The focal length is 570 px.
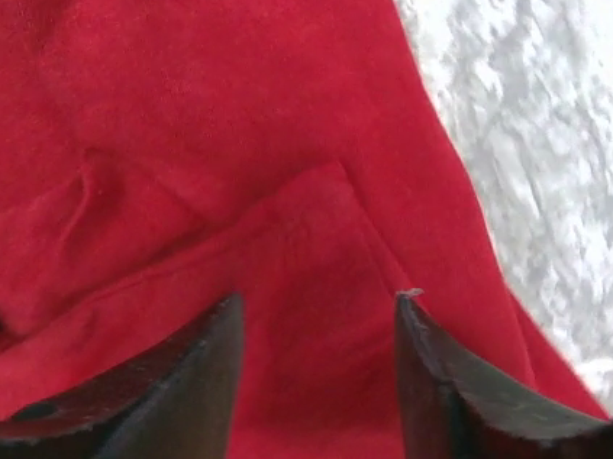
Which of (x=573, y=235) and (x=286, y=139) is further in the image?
(x=573, y=235)

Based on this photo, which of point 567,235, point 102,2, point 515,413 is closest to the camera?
point 515,413

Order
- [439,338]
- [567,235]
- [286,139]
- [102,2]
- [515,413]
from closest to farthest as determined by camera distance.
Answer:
[515,413] → [439,338] → [102,2] → [286,139] → [567,235]

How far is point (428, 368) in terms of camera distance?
0.10 metres

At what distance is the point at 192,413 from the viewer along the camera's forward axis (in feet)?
0.33

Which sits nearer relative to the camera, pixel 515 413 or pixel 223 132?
pixel 515 413

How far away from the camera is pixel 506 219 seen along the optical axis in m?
0.19

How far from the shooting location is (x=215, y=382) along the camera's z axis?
11.8 cm

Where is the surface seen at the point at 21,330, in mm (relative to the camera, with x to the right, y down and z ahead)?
(-77, 27, 156)

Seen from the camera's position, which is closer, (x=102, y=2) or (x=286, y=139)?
(x=102, y=2)

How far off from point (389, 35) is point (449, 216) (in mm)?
57

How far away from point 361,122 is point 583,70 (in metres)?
0.08

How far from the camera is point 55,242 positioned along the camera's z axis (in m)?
0.15

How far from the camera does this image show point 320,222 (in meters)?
0.17

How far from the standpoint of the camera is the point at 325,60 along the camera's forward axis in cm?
14.8

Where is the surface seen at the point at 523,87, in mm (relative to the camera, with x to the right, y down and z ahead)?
(69, -45, 179)

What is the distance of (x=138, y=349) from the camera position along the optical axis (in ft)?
0.53

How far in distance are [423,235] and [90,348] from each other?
3.97 inches

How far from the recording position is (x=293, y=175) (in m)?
0.16

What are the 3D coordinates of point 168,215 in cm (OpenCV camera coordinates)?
(-3.8, -0.4, 16.0)

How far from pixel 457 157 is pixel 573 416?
0.10m

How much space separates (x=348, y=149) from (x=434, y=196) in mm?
30

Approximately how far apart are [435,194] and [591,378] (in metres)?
0.12
